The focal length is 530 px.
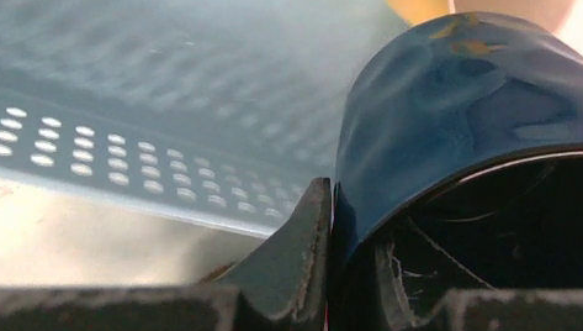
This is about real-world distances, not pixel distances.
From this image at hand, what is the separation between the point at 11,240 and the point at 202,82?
13.0cm

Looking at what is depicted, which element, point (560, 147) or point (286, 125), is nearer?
point (560, 147)

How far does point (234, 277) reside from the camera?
0.280 feet

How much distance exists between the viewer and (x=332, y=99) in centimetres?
33.1

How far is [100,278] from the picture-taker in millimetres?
329

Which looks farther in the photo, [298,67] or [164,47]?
[298,67]

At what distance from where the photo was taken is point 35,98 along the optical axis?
0.911 feet

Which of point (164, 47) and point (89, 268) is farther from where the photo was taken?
point (89, 268)

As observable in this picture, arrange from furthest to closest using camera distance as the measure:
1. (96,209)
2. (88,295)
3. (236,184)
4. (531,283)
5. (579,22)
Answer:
(579,22) > (96,209) > (236,184) > (531,283) > (88,295)

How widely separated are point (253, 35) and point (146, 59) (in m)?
0.059

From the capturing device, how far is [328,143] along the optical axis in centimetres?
34.1

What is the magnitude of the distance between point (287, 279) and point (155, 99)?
0.766 ft

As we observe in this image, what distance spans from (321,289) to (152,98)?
0.240 m

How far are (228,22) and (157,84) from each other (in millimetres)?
51

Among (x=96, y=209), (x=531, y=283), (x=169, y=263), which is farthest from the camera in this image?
(x=169, y=263)

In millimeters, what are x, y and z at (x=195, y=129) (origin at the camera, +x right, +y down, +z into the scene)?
(-53, -21, 310)

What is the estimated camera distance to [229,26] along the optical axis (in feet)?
0.972

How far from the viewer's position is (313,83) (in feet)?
1.063

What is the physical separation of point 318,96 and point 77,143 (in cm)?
13.9

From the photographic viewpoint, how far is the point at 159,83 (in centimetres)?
29.5

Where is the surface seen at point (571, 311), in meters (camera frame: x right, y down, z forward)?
(0.018, 0.009, 0.032)

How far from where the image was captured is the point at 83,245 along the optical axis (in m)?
0.318

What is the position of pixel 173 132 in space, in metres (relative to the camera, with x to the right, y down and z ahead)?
(-0.065, -0.019, 0.307)
